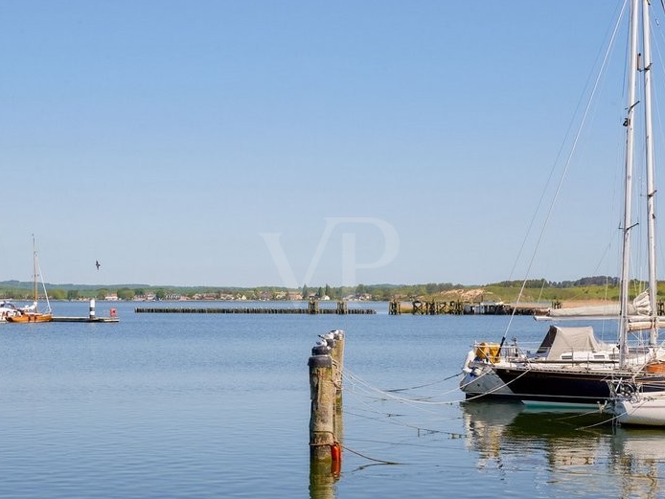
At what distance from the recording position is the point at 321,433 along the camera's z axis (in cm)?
2413

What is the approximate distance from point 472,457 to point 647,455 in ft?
16.0

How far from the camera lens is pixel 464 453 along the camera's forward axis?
28.9m

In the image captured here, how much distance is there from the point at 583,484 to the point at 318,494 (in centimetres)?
629

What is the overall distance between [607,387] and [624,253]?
497 centimetres

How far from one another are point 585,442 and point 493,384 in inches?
393

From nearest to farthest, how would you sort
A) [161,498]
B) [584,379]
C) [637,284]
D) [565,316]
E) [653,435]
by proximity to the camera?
[161,498] < [653,435] < [584,379] < [637,284] < [565,316]

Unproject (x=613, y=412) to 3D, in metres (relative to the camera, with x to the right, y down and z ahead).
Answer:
(8.98, 5.20, 34.15)

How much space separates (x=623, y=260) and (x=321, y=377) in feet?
63.4

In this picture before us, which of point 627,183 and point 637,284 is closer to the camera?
point 627,183

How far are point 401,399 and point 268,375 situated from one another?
57.2 feet

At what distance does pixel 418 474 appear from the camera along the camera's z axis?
25139 millimetres

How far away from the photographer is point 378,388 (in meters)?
50.0

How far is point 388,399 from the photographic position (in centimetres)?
4361

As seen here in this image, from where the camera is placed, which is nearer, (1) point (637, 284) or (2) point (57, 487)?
(2) point (57, 487)

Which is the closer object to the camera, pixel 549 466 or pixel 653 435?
pixel 549 466

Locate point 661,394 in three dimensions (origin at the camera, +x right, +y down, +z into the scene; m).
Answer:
(10.29, 4.53, 33.48)

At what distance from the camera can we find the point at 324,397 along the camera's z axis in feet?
76.6

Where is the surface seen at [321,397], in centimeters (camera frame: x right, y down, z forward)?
(-24, 324, 2333)

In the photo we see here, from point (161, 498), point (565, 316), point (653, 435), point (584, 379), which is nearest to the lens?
point (161, 498)

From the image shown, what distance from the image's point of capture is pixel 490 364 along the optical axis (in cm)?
4162

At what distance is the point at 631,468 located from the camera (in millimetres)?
26469

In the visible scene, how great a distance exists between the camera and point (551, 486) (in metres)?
23.9
